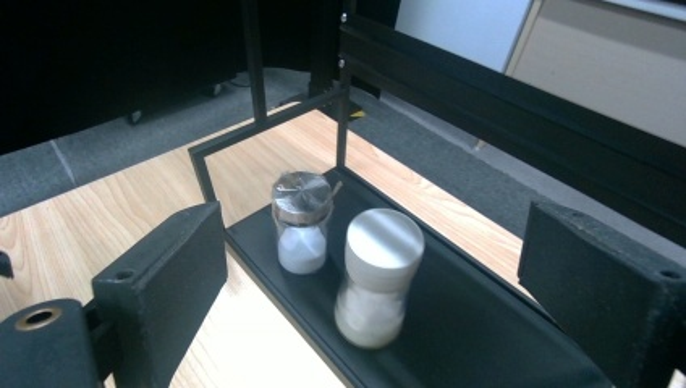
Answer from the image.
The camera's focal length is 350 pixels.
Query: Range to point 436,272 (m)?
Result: about 0.409 m
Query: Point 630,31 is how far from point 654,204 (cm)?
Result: about 119.7 cm
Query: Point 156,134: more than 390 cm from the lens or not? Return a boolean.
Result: false
